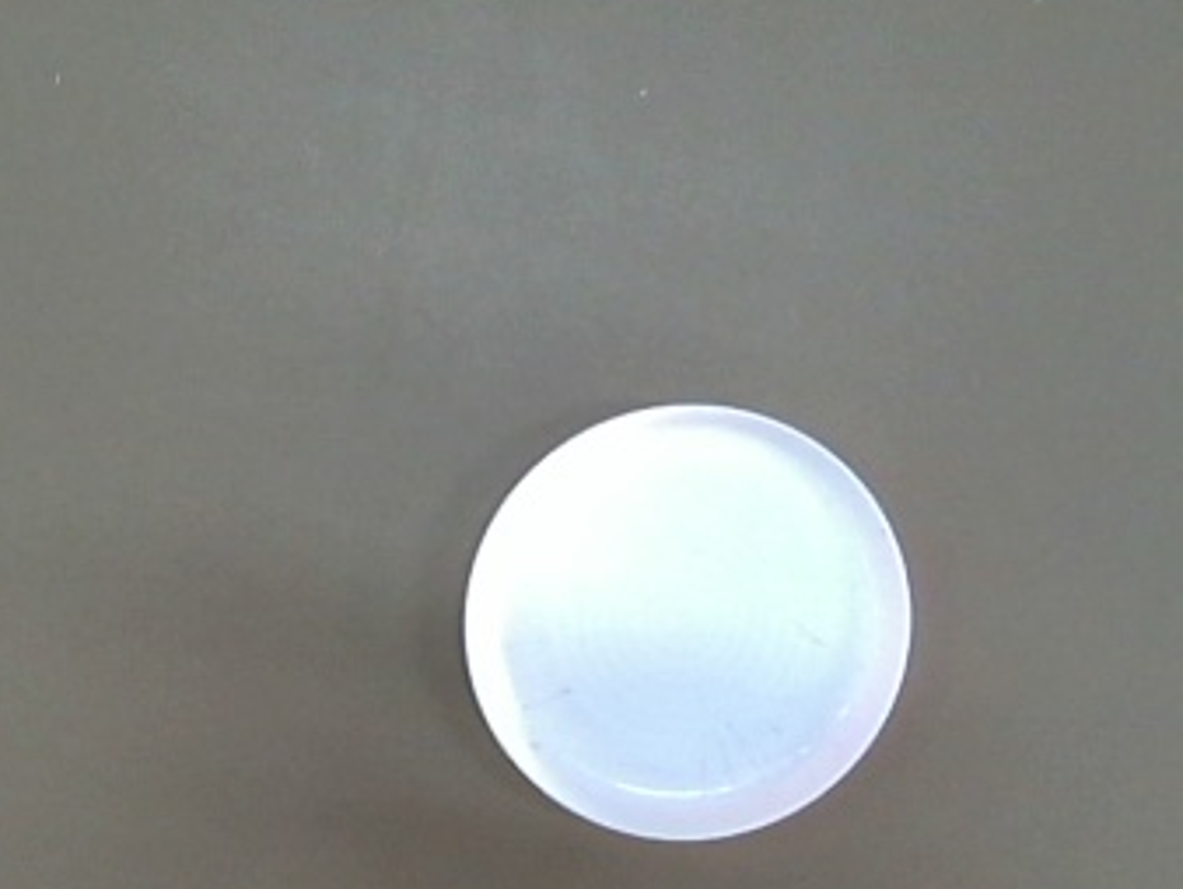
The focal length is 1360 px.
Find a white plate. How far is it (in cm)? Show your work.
Location: (687, 593)
Opposite edges: (467, 623), (908, 623)
Size in the image = 908 - 467 = 441 px
Real size ~ 18.2 cm
Distance = focal length * real size / size in the image = 1360 * 18.2 / 441 = 56.1 cm
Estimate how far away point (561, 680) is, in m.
0.580
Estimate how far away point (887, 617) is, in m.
0.559
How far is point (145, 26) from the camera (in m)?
0.551
